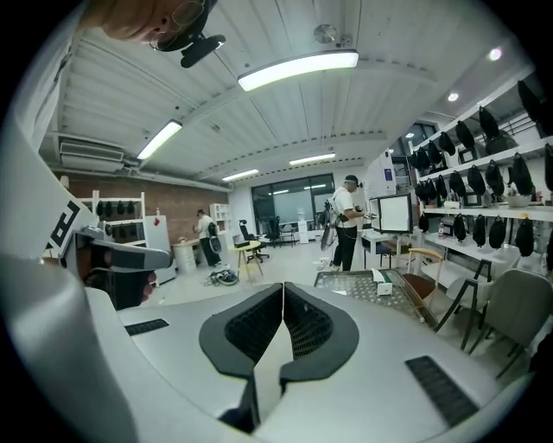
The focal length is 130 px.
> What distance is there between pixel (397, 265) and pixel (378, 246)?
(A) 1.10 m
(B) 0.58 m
(B) 0.58 m
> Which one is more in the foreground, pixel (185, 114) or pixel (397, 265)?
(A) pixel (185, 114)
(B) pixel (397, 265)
(A) pixel (185, 114)
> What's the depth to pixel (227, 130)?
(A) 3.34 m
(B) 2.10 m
(B) 2.10 m
